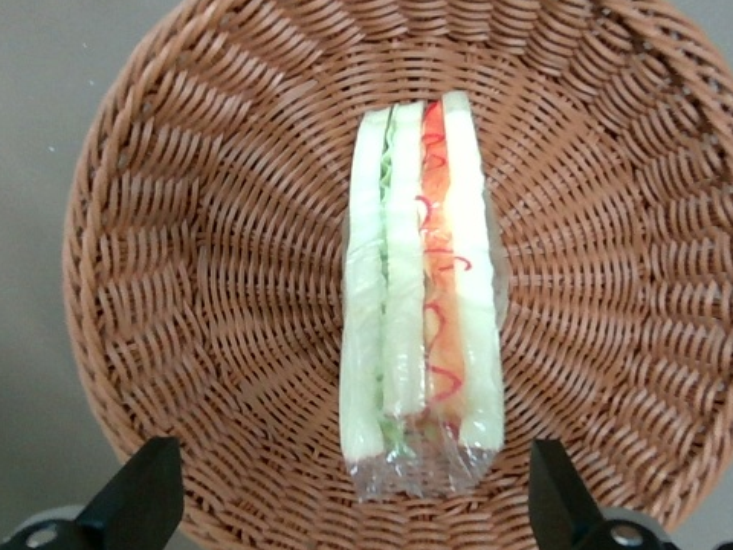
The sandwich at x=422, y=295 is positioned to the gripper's right.
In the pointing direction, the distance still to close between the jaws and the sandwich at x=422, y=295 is 3 centimeters.
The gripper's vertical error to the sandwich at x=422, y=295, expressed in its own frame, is 4 centimeters up.
